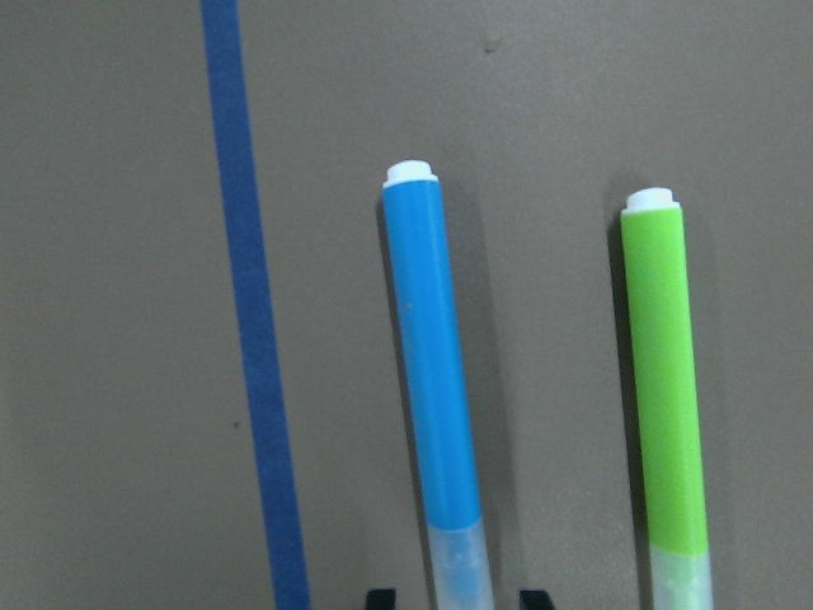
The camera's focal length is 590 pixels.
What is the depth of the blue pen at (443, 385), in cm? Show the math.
Real size ≈ 1.4 cm
Opposite edges: (409, 390), (463, 383)
Apparent size = √((463 - 409)² + (390 - 383)²) = 54 px
Depth = focal length · real size / apparent size = 590 · 1.4 / 54 = 15.3 cm
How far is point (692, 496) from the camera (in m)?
0.15
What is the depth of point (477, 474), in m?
0.17
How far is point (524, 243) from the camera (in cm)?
16.4
